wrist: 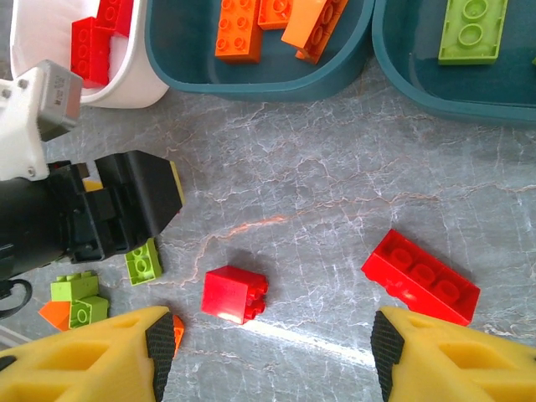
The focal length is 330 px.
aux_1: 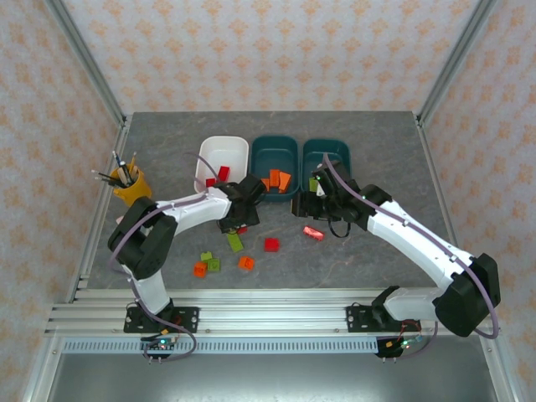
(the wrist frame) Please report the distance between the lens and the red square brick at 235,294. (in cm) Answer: 24.4
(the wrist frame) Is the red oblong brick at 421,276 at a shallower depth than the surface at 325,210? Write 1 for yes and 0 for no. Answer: 1
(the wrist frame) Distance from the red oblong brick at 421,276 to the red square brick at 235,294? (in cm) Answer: 13.0
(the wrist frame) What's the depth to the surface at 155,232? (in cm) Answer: 22.1
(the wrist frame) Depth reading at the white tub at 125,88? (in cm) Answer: 25.9
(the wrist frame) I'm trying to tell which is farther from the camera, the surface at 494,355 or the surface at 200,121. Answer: surface at 200,121
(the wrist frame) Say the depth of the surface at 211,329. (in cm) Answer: 28.9
